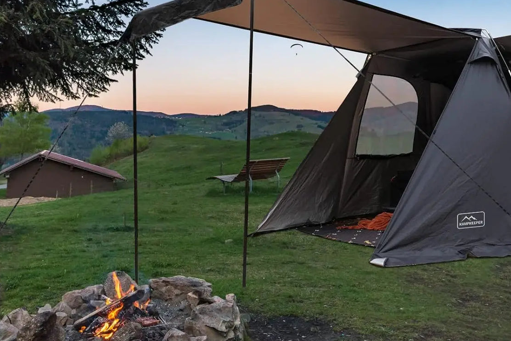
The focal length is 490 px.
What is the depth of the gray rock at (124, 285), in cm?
349.6
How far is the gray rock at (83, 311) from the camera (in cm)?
326.2
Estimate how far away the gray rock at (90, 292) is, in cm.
350.4
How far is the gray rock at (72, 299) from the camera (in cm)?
344.1
